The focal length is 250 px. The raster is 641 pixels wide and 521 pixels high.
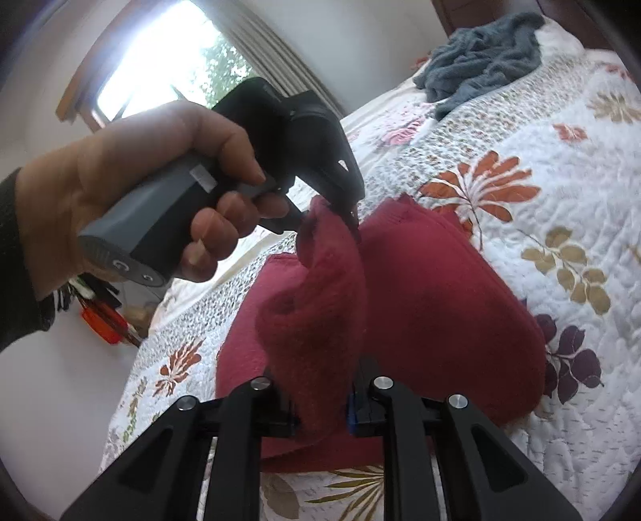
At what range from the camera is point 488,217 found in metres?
0.21

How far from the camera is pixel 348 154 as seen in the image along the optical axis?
0.22 meters

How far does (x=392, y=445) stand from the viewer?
0.169 feet

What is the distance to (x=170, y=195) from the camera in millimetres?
111

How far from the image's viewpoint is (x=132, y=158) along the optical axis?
9.1cm

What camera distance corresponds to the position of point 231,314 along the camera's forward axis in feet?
1.45

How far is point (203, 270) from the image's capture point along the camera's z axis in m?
0.13

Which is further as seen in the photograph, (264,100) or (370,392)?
(264,100)

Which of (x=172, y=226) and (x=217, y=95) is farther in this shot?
(x=217, y=95)

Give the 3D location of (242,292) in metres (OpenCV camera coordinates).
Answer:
(-0.155, 0.041, 0.475)

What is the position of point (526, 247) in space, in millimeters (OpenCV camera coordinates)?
(180, -22, 157)

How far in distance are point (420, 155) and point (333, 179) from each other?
25.6cm

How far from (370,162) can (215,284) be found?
514mm

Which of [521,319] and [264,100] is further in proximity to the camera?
[264,100]

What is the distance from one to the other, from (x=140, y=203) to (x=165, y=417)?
101 mm

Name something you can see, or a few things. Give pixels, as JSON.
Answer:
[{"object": "grey-blue garment", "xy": [485, 52]}, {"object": "window", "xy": [168, 67]}]

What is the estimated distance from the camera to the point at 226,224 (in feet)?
0.44

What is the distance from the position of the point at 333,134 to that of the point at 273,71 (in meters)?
1.67
